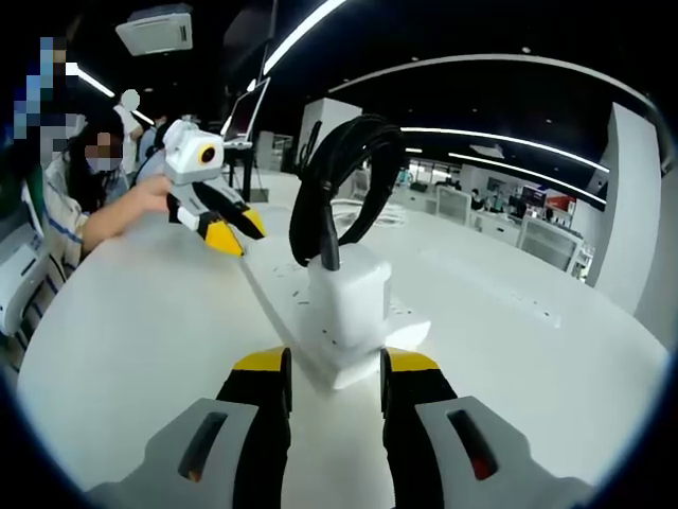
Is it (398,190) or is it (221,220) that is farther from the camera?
(398,190)

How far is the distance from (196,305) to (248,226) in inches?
5.42

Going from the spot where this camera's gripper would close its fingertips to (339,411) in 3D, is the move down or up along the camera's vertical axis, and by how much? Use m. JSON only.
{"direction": "down", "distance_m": 0.032}

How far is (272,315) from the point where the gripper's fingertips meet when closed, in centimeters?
8.1

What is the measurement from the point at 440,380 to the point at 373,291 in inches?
2.03

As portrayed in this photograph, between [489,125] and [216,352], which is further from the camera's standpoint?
[489,125]

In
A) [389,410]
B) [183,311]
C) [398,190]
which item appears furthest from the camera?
[398,190]

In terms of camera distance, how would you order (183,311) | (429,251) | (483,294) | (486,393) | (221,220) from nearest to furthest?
(486,393)
(183,311)
(221,220)
(483,294)
(429,251)

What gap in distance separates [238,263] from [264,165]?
520.5 cm

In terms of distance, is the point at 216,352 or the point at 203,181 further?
the point at 203,181

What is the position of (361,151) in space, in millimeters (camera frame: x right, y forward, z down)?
(10, 91, -45)

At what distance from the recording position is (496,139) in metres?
3.12

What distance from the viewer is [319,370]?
12.8 cm

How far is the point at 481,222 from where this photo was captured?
1853mm

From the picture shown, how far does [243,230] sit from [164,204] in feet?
0.43

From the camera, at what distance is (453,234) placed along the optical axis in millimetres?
655

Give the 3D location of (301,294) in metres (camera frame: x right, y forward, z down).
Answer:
(-0.028, 0.167, 0.031)

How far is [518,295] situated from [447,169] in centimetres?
480.7

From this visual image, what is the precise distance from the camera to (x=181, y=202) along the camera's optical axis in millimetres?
217

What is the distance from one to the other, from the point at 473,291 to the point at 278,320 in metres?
0.27

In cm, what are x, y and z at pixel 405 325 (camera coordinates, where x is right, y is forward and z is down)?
(4.4, 13.7, 4.7)

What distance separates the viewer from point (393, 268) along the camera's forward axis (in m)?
0.32

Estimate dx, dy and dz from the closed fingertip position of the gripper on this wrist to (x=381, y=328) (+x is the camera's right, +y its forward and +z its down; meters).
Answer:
(0.013, -0.008, -0.013)

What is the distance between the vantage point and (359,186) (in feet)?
10.28

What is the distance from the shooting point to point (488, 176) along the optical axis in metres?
3.73

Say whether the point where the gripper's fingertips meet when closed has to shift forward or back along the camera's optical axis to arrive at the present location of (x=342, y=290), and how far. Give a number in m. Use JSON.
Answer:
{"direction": "back", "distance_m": 0.030}

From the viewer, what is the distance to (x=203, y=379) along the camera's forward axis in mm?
100
